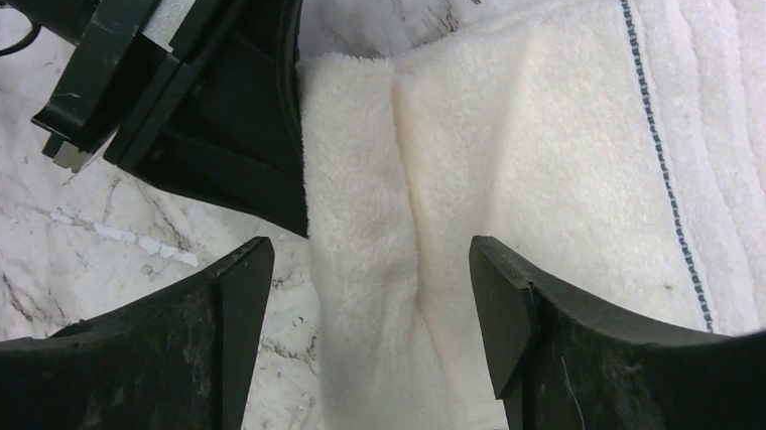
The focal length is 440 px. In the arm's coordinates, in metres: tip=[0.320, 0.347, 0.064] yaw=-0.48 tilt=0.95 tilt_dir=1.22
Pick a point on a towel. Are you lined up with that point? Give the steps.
Towel: at (592, 132)
Where the gripper would land if lowered straight down: (387, 240)
Gap right in the picture ~ 0.085 m
Gap up in the picture ~ 0.044 m
Picture right, in the arm's axes = (cos(yaw), sin(yaw)) = (cos(-0.48), sin(-0.48)) = (0.887, -0.462)
Picture up, in the arm's axes = (-sin(yaw), cos(yaw)) = (0.462, 0.887)
Move = gap right * picture right + gap up * picture up = 0.085 * (0.887, -0.462) + 0.044 * (0.462, 0.887) = (0.096, 0.000) m
New position = tip + move = (0.320, 0.347) + (0.096, 0.000) = (0.416, 0.347) m
Distance to move = sqrt(0.096**2 + 0.000**2) = 0.096 m
Lined up (within 0.02 m)? 0.096 >= 0.02, so no
